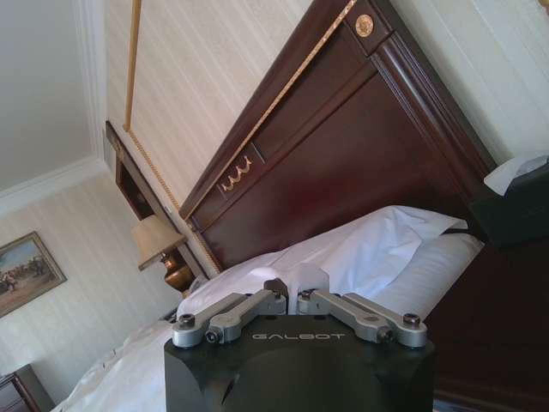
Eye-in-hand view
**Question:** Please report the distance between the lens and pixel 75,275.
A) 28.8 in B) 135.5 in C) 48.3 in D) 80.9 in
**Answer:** B)

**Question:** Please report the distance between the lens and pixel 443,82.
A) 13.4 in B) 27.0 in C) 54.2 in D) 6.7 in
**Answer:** B)

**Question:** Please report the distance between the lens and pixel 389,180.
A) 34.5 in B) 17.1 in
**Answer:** A)

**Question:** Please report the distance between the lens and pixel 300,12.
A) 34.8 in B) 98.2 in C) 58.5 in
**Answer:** A)

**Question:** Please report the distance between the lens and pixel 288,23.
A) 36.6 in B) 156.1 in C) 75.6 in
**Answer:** A)

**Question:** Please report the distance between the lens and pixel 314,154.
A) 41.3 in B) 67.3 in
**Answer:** A)

